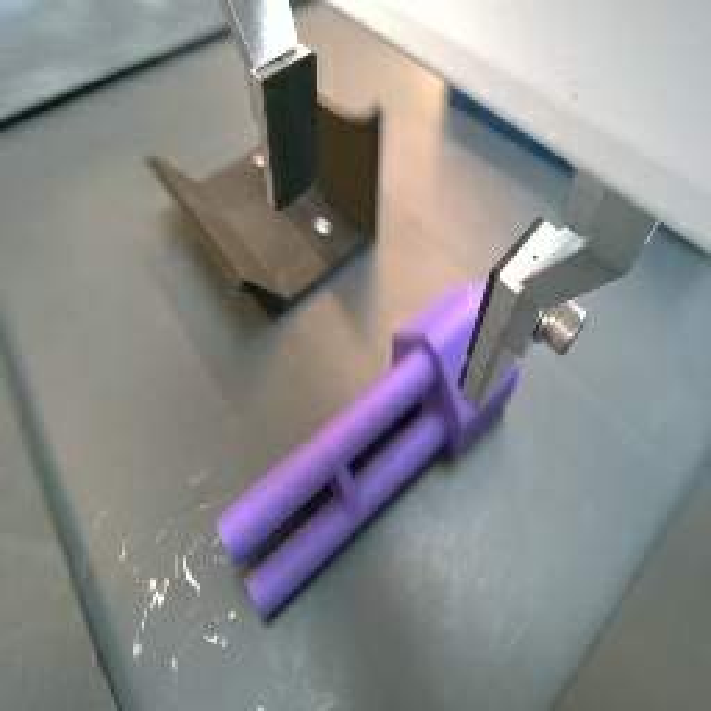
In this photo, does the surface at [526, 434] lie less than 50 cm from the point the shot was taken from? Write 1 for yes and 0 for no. 1
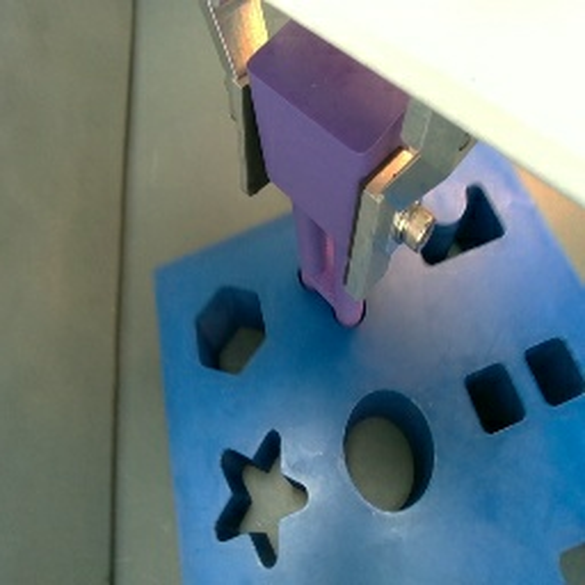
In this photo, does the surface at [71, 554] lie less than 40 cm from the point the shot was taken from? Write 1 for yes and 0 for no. 1
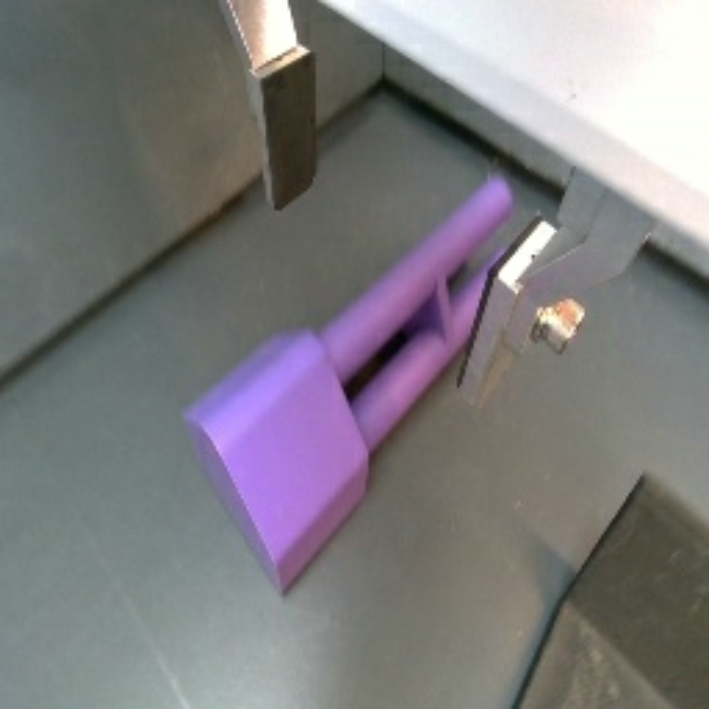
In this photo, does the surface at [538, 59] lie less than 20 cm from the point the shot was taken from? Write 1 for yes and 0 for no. 1
